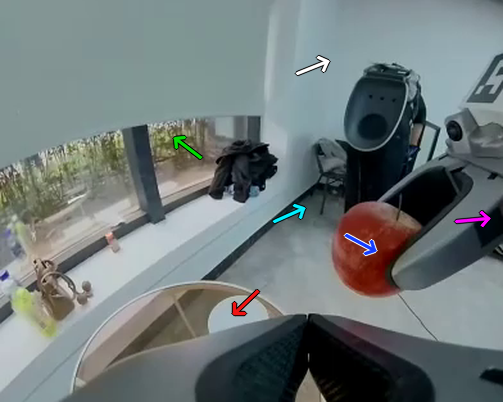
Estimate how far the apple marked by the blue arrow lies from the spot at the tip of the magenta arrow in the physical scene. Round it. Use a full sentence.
The segment joining the spot at the tip of the magenta arrow and the apple marked by the blue arrow has a length of 3 in.
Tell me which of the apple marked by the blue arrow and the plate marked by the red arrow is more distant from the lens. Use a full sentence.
Comparing the plate marked by the red arrow and the apple marked by the blue arrow, the more distant object is the plate.
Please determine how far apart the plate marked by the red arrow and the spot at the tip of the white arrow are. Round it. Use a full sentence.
A string stretched from the plate marked by the red arrow to the spot at the tip of the white arrow would measure 95 in.
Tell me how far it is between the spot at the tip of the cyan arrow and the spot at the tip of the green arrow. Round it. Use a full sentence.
The vector from the spot at the tip of the cyan arrow to the spot at the tip of the green arrow has a length of 56 in.
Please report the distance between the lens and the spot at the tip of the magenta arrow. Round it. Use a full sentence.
The range from the camera to the spot at the tip of the magenta arrow is 2 in.
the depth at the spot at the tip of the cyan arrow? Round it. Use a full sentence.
The z-distance from the camera to the spot at the tip of the cyan arrow is 82 in.
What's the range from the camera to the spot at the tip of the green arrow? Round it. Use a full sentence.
The camera is separated from the spot at the tip of the green arrow by 50 in.
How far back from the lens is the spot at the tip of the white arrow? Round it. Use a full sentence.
Looking through the camera, the spot at the tip of the white arrow is about 71 in away.
